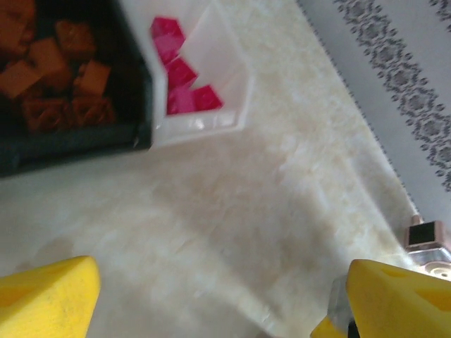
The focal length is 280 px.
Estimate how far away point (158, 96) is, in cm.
23.7
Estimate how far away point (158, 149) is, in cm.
29.6
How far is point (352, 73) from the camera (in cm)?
63.8
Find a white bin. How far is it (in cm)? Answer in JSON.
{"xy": [212, 51], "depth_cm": 32.9}
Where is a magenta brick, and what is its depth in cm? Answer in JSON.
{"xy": [207, 100], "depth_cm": 32.1}
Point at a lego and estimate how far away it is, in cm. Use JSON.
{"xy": [91, 81], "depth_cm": 24.8}
